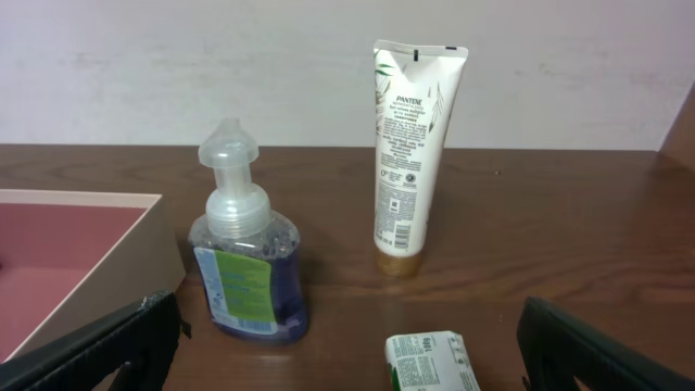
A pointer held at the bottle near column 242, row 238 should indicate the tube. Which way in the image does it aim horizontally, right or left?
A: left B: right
B: right
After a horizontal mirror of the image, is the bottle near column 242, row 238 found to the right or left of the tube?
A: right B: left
A: right
